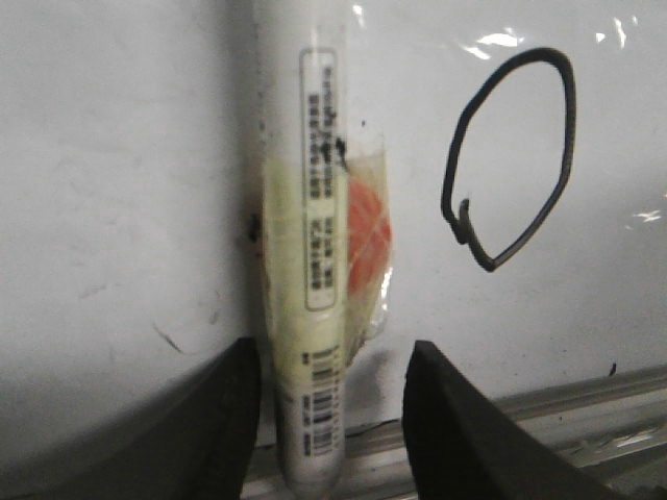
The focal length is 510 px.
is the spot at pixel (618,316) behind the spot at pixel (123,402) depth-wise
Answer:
yes
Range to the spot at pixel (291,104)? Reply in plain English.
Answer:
From the look of it, the spot at pixel (291,104) is 85mm from the camera.
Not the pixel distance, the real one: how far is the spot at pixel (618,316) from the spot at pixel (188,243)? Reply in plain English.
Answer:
Taking depth into account, the spot at pixel (618,316) and the spot at pixel (188,243) are 132mm apart.
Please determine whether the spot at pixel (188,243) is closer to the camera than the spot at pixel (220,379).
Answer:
no
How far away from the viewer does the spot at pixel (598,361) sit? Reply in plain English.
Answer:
The photo places the spot at pixel (598,361) at a depth of 166mm.
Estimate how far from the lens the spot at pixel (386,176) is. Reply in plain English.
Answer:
The photo places the spot at pixel (386,176) at a depth of 121mm.
